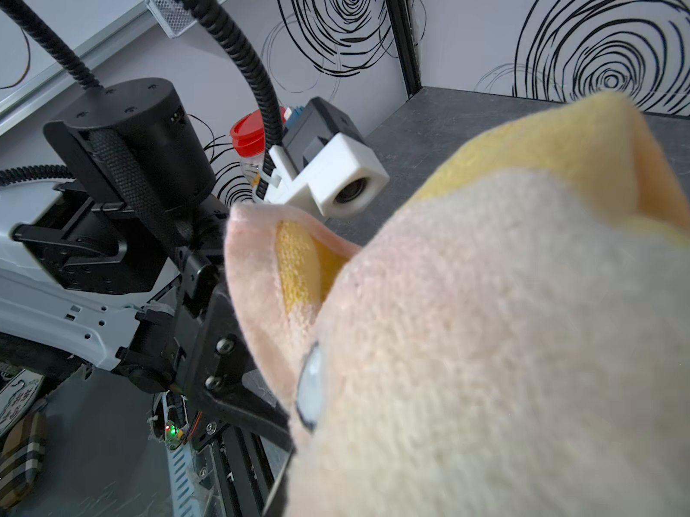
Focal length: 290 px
The spot at 140,210 has a depth from the camera of 16.9 centimeters.
The spot at 262,296 has a depth from the camera of 8.8 centimeters.
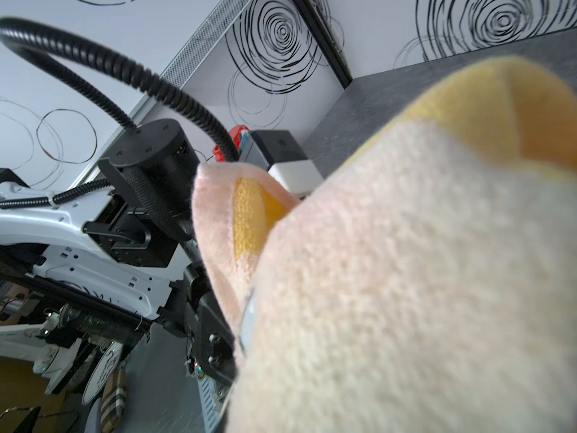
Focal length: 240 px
The spot at 169,374 has a depth from the camera of 56.5 centimeters.
The spot at 120,275 has a depth from the camera of 40.5 centimeters.
